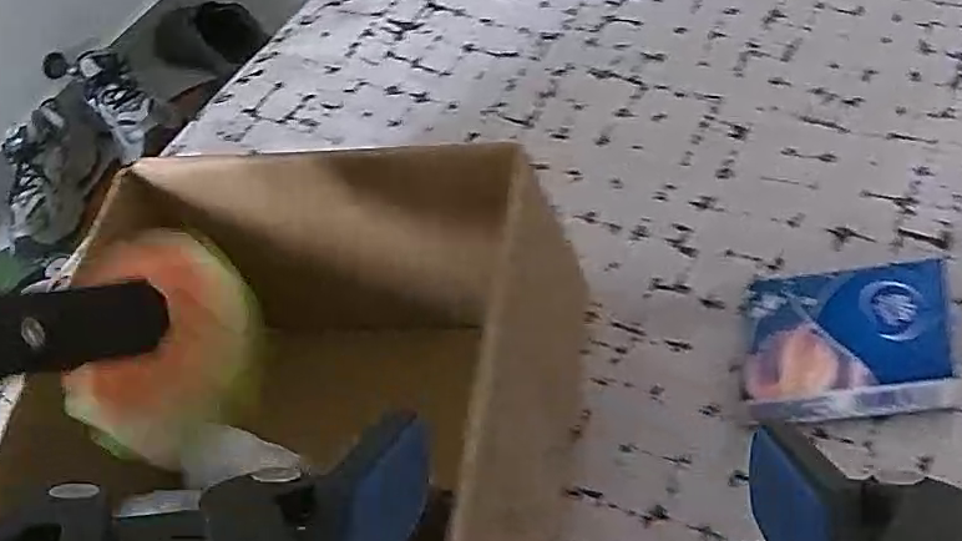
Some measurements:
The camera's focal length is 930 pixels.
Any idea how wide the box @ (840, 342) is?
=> 69mm
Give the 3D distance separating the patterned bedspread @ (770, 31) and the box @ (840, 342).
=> 206mm
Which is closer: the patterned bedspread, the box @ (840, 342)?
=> the box
